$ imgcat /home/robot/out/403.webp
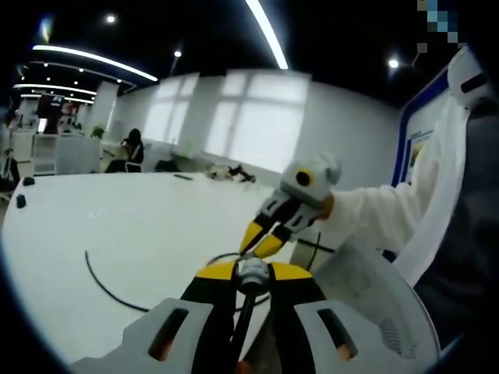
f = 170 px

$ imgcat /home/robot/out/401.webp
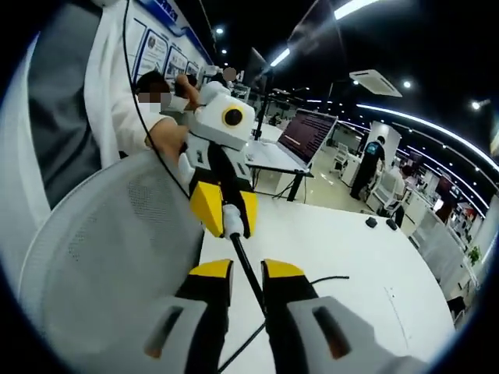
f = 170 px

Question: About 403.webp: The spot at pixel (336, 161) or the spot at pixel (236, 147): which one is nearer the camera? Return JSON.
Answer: {"estimate": "spot at pixel (336, 161)"}

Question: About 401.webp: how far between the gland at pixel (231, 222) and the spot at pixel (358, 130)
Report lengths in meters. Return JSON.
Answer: {"estimate_m": 6.51}

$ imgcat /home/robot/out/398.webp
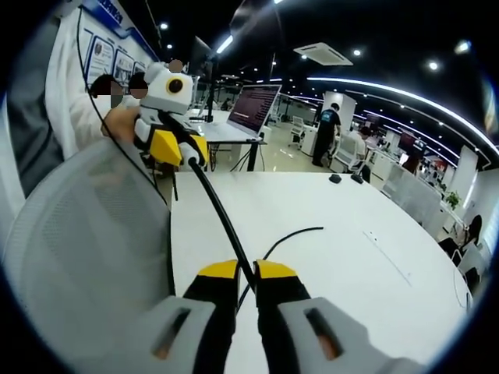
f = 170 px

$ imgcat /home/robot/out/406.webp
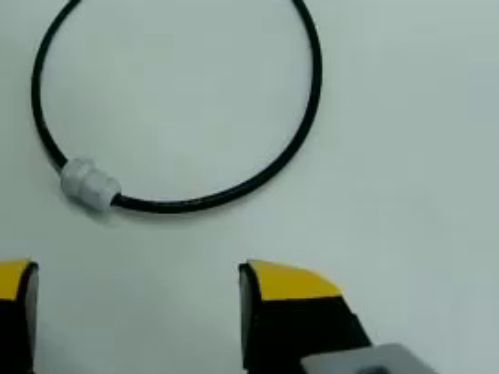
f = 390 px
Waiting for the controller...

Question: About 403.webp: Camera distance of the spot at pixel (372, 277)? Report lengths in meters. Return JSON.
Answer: {"estimate_m": 0.17}

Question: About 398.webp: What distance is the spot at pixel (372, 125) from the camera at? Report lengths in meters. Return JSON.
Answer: {"estimate_m": 2.51}

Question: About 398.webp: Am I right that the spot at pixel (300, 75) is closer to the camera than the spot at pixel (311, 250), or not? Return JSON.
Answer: {"estimate": false}

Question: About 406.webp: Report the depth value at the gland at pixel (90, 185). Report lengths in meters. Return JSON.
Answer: {"estimate_m": 0.19}

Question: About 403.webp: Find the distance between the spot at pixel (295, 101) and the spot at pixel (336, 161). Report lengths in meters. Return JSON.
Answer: {"estimate_m": 2.55}

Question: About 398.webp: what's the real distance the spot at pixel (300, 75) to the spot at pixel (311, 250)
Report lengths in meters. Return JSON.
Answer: {"estimate_m": 5.85}

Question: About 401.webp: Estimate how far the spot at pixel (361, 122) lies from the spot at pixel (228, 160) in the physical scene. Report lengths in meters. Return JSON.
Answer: {"estimate_m": 6.53}

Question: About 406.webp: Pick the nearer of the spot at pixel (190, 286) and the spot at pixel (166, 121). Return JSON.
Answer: {"estimate": "spot at pixel (190, 286)"}

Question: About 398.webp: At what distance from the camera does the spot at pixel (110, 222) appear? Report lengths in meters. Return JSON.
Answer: {"estimate_m": 0.19}

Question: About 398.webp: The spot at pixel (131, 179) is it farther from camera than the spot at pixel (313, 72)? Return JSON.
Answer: {"estimate": false}

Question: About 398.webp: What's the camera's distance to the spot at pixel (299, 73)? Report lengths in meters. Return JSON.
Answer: {"estimate_m": 4.29}

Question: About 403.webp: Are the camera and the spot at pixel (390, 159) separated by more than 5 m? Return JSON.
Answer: {"estimate": false}

